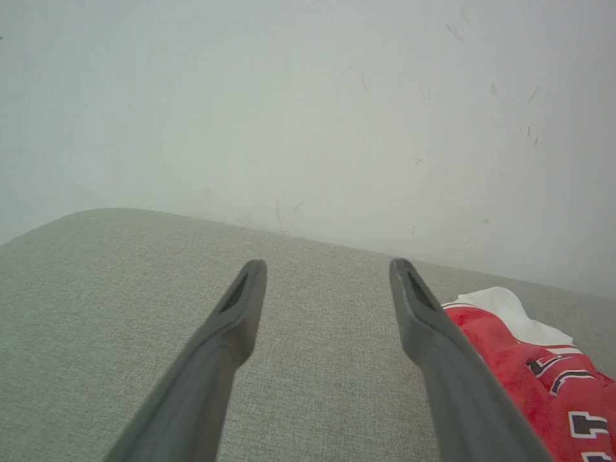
[request] Camera-to-spot at pixel <311, 179> range?
[A] 0.586 m [B] 2.333 m [C] 1.169 m
[reply] [A] 0.586 m
[request] Camera-to-spot at pixel <76, 206> range?
[A] 0.424 m [B] 0.255 m [C] 1.173 m [D] 0.705 m
[reply] [D] 0.705 m
[request] Camera-to-spot at pixel <228, 126> range?
[A] 0.572 m [B] 1.225 m [C] 2.626 m
[reply] [A] 0.572 m
[request] Camera-to-spot at pixel <72, 381> range?
[A] 0.111 m [B] 0.963 m [C] 0.469 m [D] 0.229 m
[reply] [D] 0.229 m
[request] Camera-to-spot at pixel <588, 185> range?
[A] 0.904 m [B] 0.495 m
[reply] [B] 0.495 m
[request] Camera-to-spot at pixel <290, 409> range?
[A] 0.952 m [B] 0.220 m [C] 0.105 m [D] 0.457 m
[reply] [B] 0.220 m
[request] How much distance separates the camera from the spot at pixel <378, 424>?
[A] 0.666 m [B] 0.214 m [C] 0.378 m
[reply] [B] 0.214 m
[request] distance the spot at pixel <76, 206> and the spot at pixel <228, 126>
[A] 0.228 m [B] 0.395 m [C] 0.682 m
[reply] [B] 0.395 m
